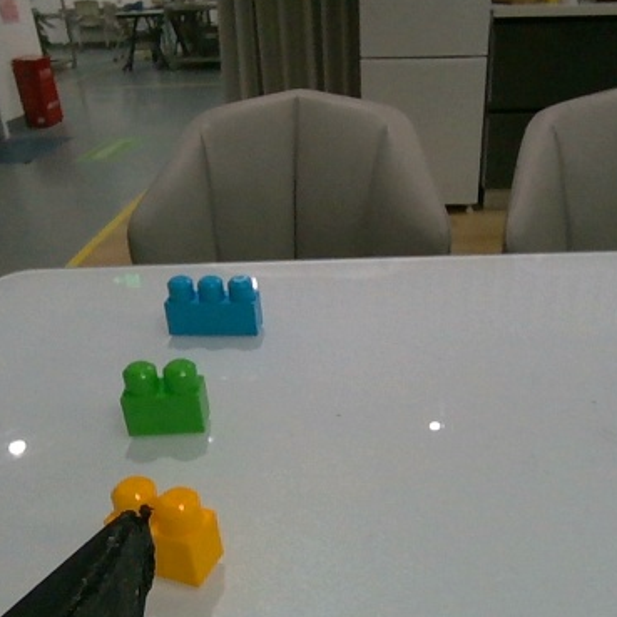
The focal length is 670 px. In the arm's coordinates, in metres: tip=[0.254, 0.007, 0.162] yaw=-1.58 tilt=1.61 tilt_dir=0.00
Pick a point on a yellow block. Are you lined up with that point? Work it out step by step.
Yellow block: pixel (171, 524)
Going straight down, the gripper lands: below the picture
Error right in the picture ≈ -0.107 m
Error up in the picture ≈ 0.226 m
Picture right, in the arm's axes = (cos(yaw), sin(yaw)) = (cos(-1.58), sin(-1.58)) = (-0.009, -1.000)
Picture up, in the arm's axes = (-sin(yaw), cos(yaw)) = (1.000, -0.009)
Move = error right × picture right + error up × picture up = -0.107 × (-0.009, -1.000) + 0.226 × (1.000, -0.009) = (0.227, 0.105) m
Goal = tip + move = (0.254, 0.007) + (0.227, 0.105) = (0.481, 0.112) m
Length of the move = √(0.227² + 0.105²) = 0.250 m
Lined up (within 0.02 m)? 0.250 ≥ 0.02, so no
